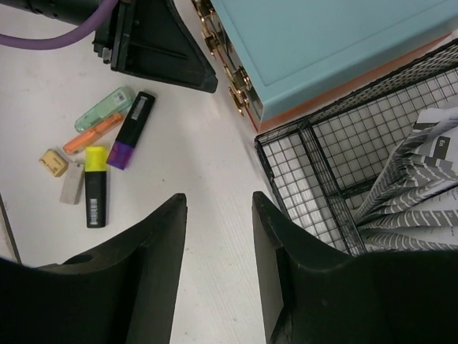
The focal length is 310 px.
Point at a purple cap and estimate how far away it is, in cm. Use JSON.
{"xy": [121, 153], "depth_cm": 39.6}
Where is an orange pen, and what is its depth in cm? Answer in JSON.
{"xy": [96, 132], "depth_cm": 39.7}
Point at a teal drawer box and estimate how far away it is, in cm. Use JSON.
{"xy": [304, 30], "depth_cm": 26.5}
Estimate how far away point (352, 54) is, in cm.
25.8
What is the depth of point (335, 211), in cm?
38.3
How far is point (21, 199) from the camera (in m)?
0.41
